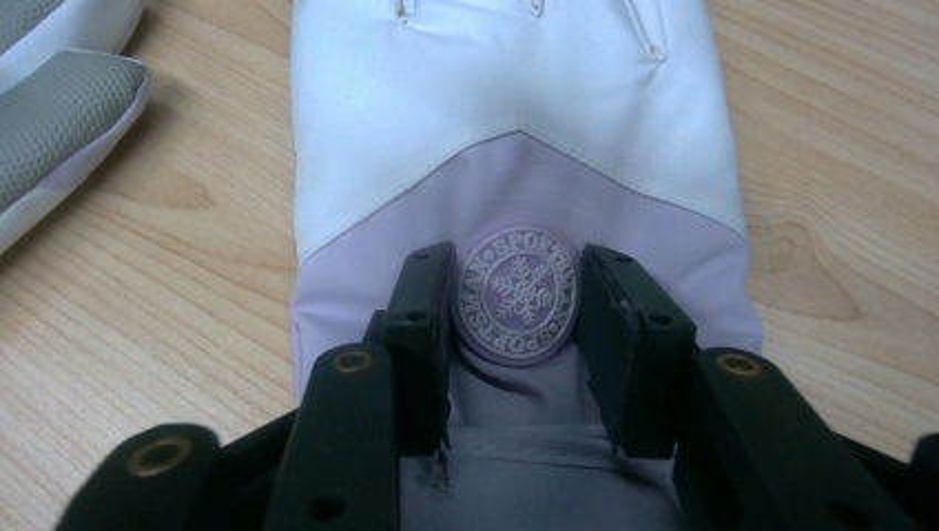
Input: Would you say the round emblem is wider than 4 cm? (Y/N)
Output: N.
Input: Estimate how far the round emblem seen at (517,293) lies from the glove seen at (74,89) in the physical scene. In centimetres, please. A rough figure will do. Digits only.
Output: 13
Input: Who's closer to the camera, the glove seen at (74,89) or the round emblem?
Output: round emblem
